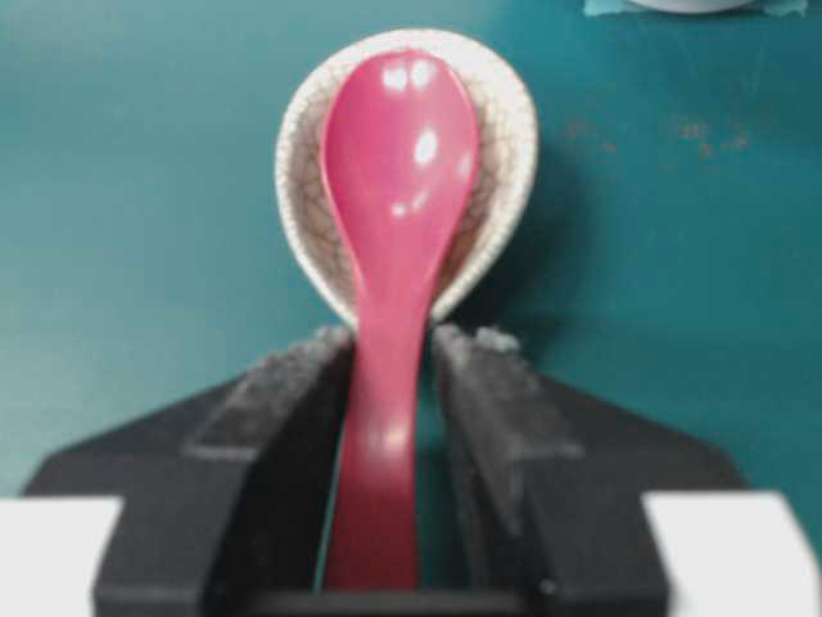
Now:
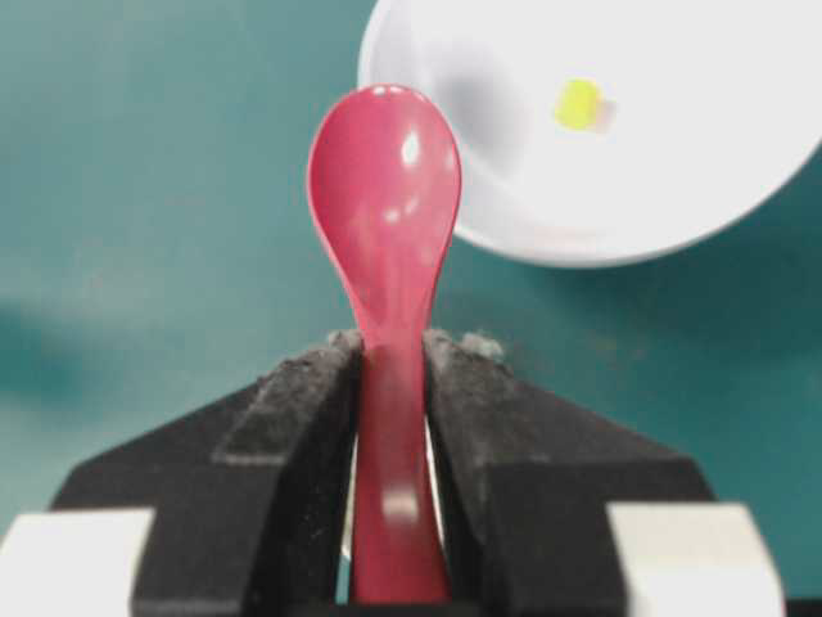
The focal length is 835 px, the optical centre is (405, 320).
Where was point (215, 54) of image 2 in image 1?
out of view
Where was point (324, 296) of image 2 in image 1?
[328, 51]
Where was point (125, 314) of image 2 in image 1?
[62, 45]
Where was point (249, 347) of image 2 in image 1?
[219, 93]
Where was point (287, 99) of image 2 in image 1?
out of view
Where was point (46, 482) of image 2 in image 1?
out of view
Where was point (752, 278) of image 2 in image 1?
out of view
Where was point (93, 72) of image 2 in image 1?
out of view
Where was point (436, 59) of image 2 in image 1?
out of view
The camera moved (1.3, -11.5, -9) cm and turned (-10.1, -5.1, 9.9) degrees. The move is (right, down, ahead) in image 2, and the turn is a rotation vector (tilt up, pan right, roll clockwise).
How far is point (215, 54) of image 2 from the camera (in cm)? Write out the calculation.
Match in image 1: out of view, so can't triangulate
Estimated depth ≈ 38.5 cm
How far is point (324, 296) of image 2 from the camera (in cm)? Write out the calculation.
Match in image 1: (328, 51)
Lens distortion: small
Corrected for the turn = (328, 51) rotated by (10.1, 5.1, -9.9) degrees = (338, -107)
Shift in y = -107 - 296 = -403 px
Pixels from centre = -107 - 320 = -427 px
Depth = (focal length · move down - pixels from centre · move ahead) / shift = (835 · (-11.5) - (-427) · (-9)) / (-403) = (-9602.5 - 3843) / (-403) = -13445.5 / (-403) = 33.4 cm
